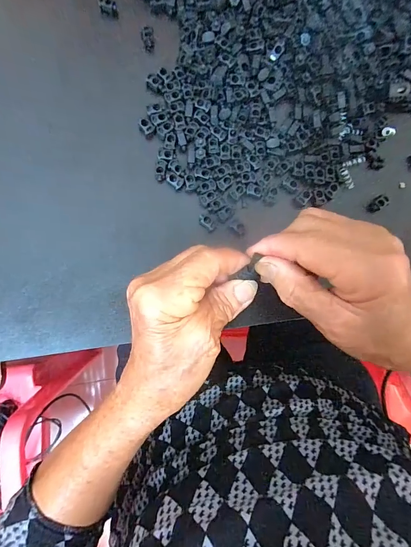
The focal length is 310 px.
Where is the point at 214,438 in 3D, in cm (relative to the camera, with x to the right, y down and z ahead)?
(0.8, 14.5, 26.9)

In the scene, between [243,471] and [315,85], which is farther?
[315,85]

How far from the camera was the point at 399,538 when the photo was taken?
16.9 centimetres

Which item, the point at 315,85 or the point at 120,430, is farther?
the point at 315,85

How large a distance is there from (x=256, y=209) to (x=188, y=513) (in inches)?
8.99

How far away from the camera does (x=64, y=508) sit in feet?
0.679

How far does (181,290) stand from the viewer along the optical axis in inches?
6.47

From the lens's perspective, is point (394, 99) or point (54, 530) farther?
point (394, 99)

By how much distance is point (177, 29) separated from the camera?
10.73 inches

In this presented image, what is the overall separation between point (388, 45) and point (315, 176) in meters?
0.128

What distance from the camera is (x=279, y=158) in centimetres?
26.4

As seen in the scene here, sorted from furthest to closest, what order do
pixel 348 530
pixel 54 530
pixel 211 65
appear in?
pixel 211 65
pixel 54 530
pixel 348 530

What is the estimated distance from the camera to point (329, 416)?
280 millimetres

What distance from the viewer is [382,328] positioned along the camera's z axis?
16.4 cm

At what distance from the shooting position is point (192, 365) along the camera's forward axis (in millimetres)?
173

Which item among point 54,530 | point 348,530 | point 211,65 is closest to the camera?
point 348,530

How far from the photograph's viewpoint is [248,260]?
20.4 centimetres

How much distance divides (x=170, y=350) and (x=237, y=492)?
0.401ft

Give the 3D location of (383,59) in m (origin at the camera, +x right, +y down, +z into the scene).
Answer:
(0.155, -0.186, 0.266)

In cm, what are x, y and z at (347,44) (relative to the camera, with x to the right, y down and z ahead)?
(12.2, -19.7, 26.4)

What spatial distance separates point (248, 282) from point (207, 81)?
0.182 m

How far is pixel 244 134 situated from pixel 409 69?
160 millimetres

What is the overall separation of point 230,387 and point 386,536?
16.8cm
